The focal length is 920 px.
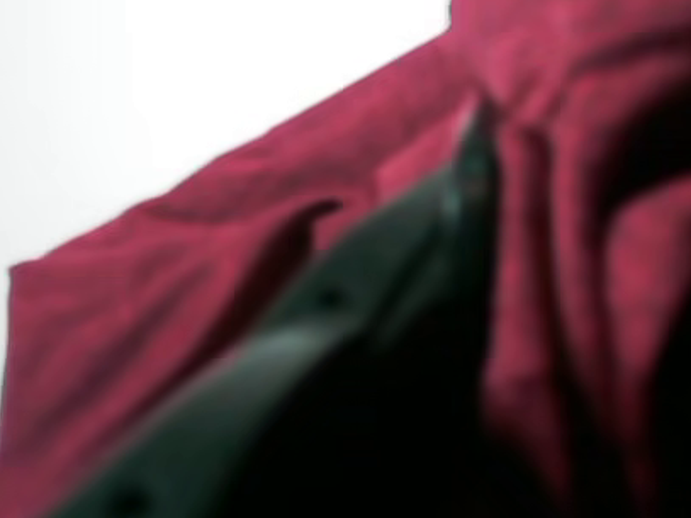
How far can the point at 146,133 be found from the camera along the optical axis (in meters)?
0.24

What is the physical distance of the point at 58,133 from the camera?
0.26m

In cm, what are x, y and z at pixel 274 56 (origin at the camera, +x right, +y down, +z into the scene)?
(-1.5, -4.8, 22.7)

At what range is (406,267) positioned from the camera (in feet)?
0.32

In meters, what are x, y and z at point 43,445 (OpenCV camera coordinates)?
(-0.058, 0.037, 0.207)

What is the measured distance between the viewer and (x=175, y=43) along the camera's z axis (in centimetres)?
24.3

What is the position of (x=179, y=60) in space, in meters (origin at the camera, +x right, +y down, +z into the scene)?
(-0.038, -0.049, 0.241)

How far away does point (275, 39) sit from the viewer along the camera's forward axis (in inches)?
8.99

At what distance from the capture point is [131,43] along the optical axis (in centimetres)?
25.1

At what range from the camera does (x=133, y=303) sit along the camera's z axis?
0.671 feet

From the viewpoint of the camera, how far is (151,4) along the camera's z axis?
0.823 feet

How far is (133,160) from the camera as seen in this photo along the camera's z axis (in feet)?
0.79
